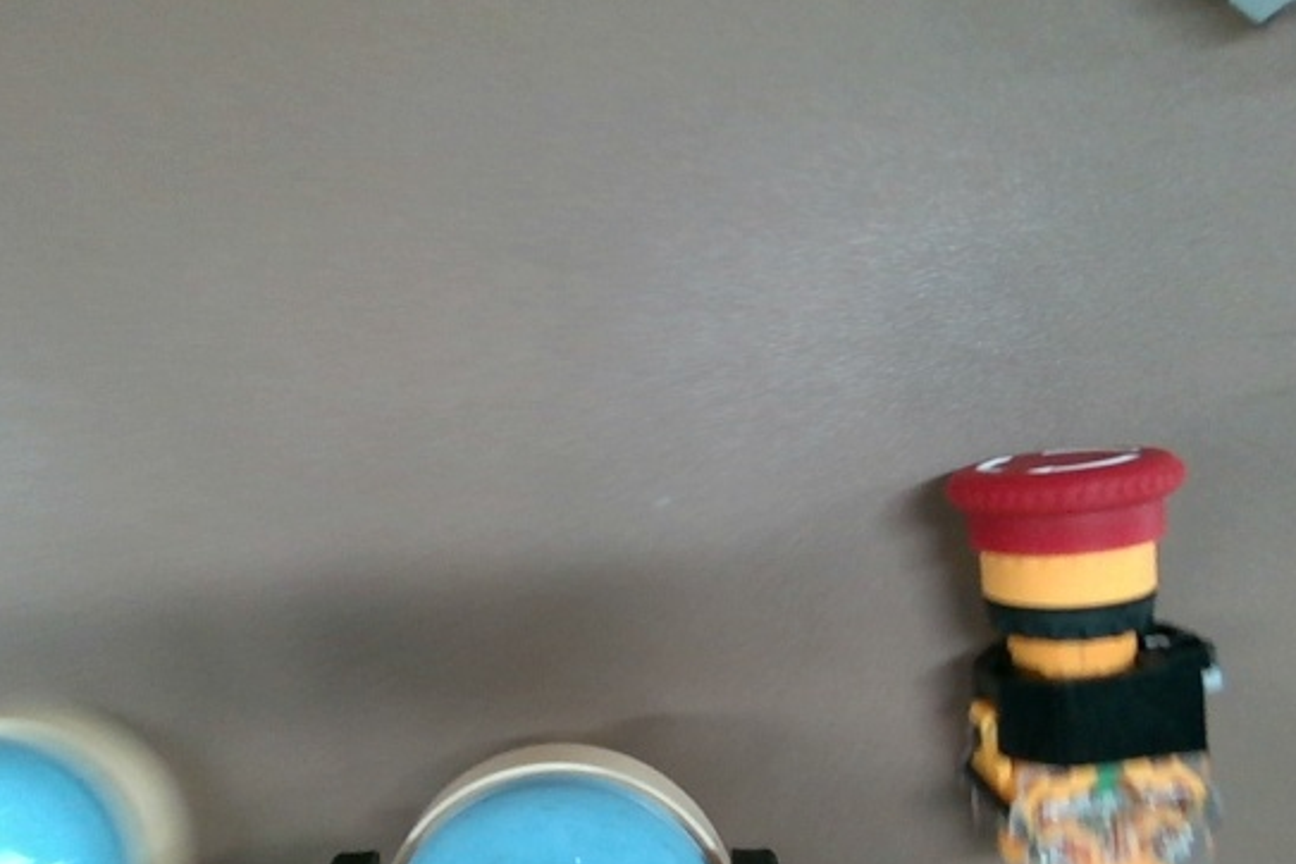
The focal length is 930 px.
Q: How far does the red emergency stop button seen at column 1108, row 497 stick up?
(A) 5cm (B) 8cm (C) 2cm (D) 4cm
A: (D)
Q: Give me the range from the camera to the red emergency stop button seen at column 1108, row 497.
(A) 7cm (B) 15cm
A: (B)
